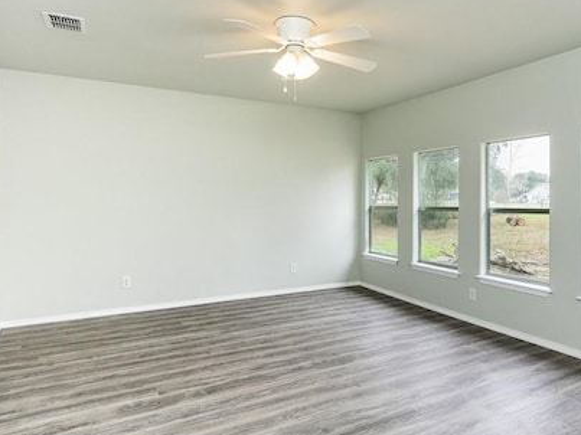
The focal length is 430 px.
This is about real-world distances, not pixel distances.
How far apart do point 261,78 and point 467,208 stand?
2670 millimetres

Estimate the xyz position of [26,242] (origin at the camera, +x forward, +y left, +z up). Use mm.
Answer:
(5019, 2697, -250)

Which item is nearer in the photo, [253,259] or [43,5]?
[43,5]

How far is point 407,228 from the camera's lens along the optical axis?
5.56 metres

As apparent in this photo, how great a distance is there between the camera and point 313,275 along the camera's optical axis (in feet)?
20.7

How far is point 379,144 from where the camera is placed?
19.9ft

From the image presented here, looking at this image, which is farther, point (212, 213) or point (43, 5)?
point (212, 213)

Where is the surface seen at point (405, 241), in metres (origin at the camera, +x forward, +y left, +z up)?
(5.60, -1.55, -0.32)

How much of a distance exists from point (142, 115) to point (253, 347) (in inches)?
120

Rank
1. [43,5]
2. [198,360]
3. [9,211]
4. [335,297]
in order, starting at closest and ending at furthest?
[43,5], [198,360], [9,211], [335,297]

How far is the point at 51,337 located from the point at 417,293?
3.93 m

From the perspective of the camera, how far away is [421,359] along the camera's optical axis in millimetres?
3525

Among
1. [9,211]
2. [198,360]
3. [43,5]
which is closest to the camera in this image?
[43,5]

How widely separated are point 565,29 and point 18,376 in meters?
4.87

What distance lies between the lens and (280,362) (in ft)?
12.0

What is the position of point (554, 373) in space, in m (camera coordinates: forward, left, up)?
(3.07, -2.01, -1.19)

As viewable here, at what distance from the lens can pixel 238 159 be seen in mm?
5827

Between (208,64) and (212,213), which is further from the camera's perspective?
(212,213)

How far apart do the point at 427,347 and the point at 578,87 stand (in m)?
2.62

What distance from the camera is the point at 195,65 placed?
4.38 meters

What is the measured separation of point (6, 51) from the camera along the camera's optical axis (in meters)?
4.20

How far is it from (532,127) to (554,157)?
1.22 feet

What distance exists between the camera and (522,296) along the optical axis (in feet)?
12.7
